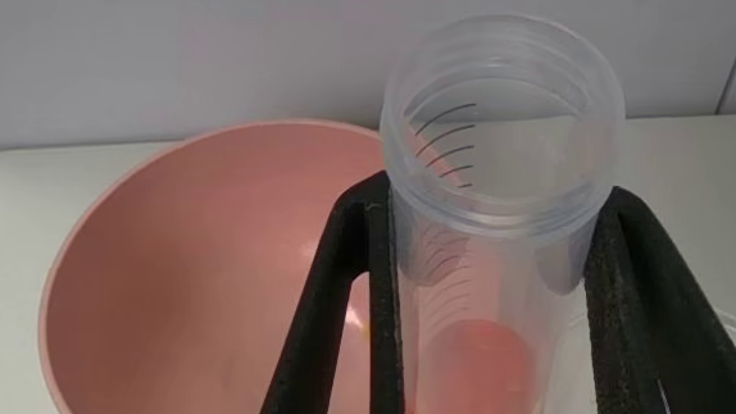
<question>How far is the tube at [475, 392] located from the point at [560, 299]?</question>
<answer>2.4cm or so.</answer>
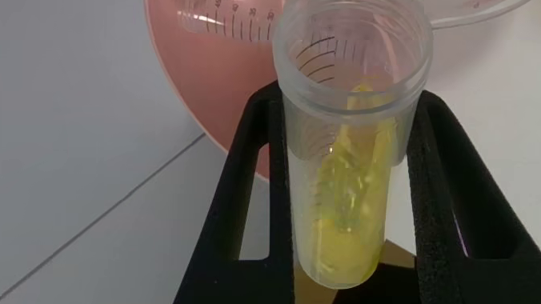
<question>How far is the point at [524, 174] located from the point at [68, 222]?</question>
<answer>31.1cm or so.</answer>
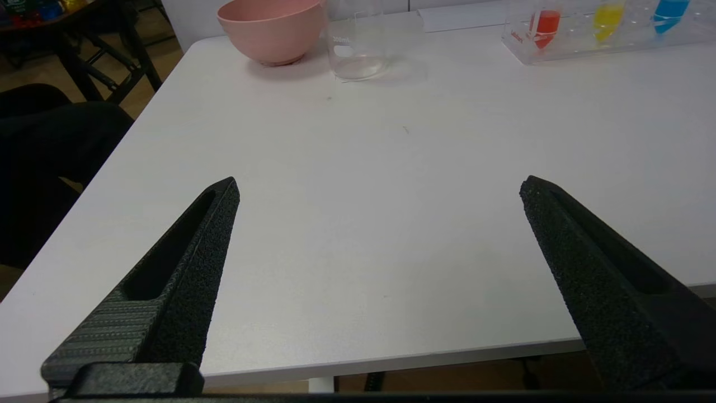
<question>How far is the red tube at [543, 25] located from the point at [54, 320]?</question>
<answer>55.4cm or so.</answer>
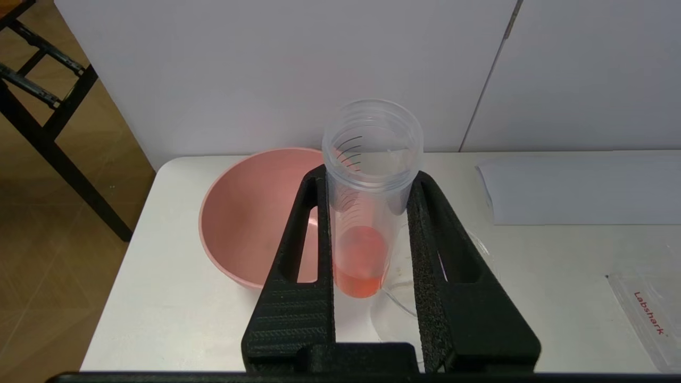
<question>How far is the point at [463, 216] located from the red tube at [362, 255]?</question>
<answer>28.5cm or so.</answer>
